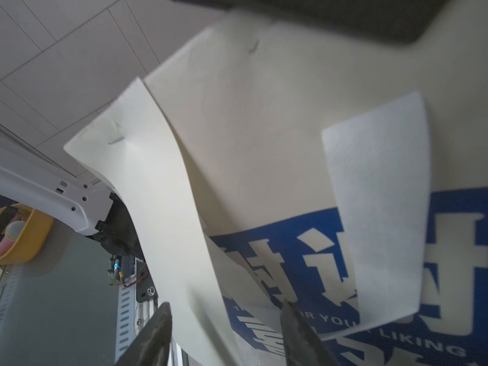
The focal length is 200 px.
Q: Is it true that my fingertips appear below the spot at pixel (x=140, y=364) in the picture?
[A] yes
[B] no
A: B
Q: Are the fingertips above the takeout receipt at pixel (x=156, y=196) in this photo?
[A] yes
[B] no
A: B
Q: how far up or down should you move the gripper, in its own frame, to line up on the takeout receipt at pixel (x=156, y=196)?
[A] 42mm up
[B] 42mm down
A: A
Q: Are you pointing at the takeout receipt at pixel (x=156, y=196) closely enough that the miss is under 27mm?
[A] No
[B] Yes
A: A
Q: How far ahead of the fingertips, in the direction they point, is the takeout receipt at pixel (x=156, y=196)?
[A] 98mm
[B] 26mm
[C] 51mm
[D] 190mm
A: B
